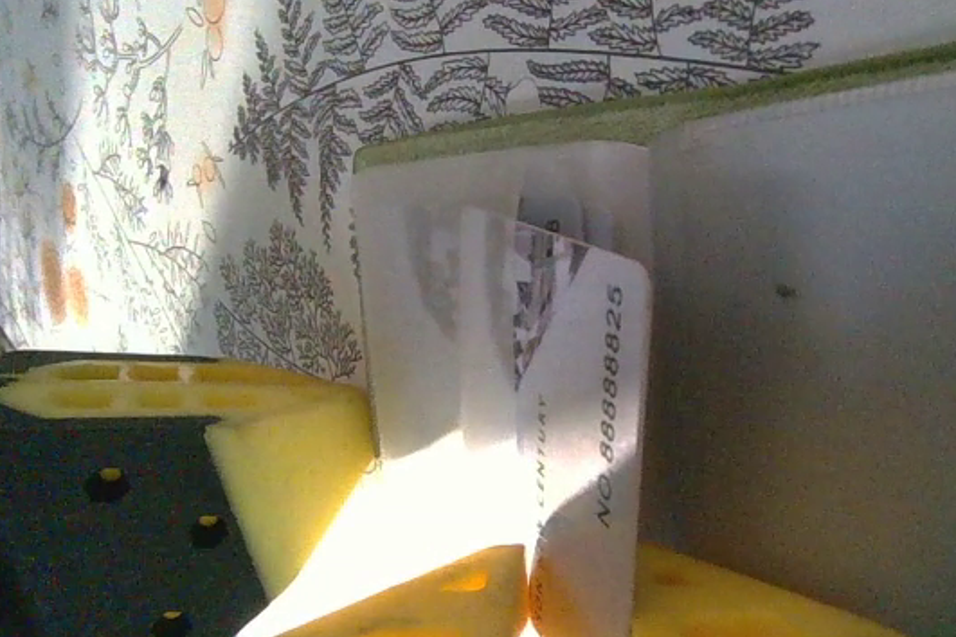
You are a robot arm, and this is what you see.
[request] What's the fingertip-to-target distance if the target is the whitish credit card at pixel 589,420?
[reply] 2.8 centimeters in a straight line.
